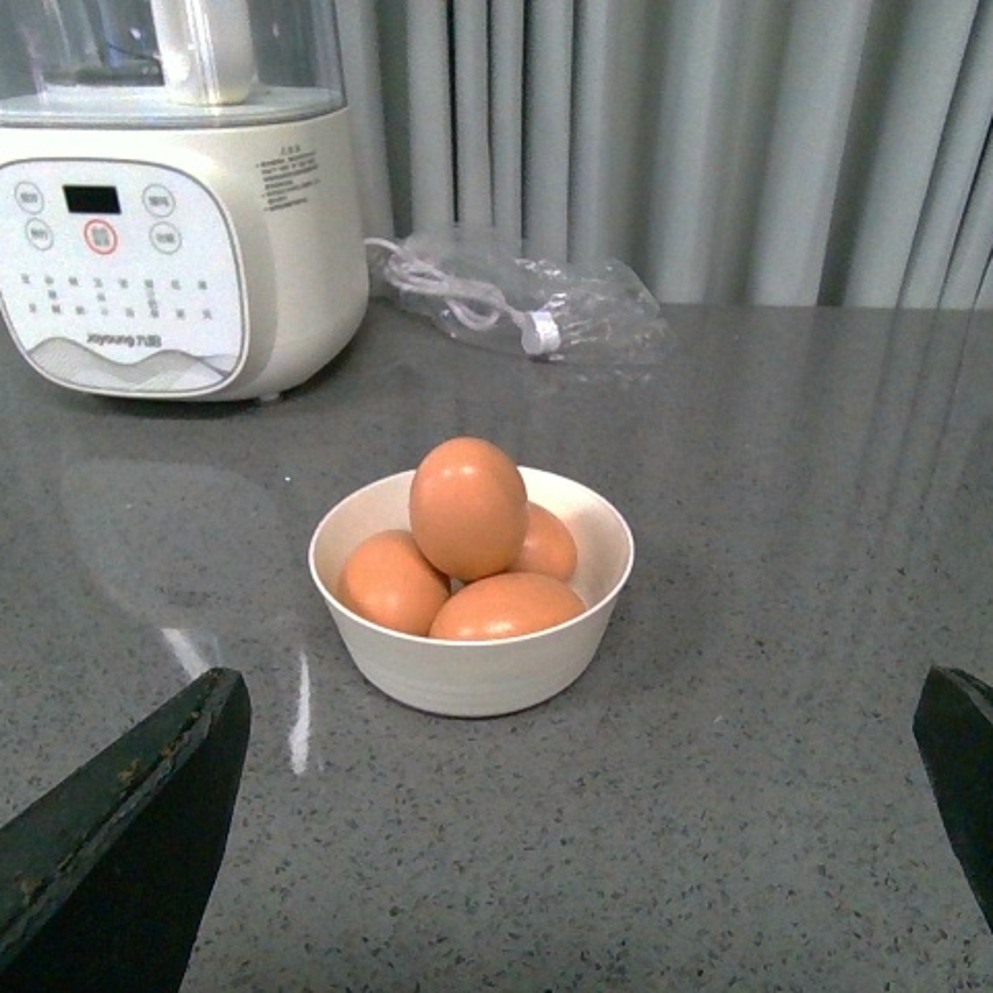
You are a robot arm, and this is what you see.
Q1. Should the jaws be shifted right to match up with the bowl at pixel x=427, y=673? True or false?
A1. False

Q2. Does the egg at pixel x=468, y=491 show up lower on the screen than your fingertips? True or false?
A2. False

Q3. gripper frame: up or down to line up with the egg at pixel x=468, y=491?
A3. Down

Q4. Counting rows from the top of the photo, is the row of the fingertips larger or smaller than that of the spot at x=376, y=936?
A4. Smaller

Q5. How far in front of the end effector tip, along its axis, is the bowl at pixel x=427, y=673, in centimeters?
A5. 13.1 cm

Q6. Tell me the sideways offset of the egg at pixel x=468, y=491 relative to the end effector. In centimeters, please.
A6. Left 1.9 cm

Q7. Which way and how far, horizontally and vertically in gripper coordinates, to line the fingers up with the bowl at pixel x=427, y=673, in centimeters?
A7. Left 3.2 cm; down 11.3 cm

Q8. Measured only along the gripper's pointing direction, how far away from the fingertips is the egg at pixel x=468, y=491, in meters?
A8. 0.170 m

